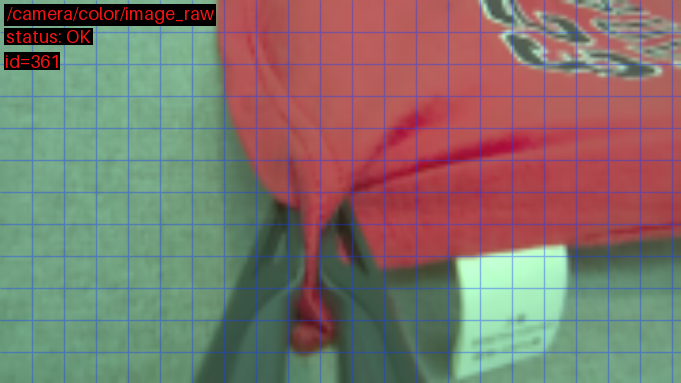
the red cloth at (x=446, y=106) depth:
14.9 centimetres
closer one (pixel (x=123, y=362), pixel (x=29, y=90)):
pixel (x=123, y=362)
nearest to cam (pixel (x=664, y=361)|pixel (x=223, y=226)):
pixel (x=223, y=226)
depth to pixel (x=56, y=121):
13.9 centimetres
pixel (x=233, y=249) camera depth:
13.2 centimetres
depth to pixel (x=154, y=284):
12.0 centimetres
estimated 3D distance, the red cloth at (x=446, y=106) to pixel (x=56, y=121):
12.1 centimetres
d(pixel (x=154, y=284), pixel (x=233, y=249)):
2.3 centimetres
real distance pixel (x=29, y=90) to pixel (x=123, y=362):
9.6 centimetres
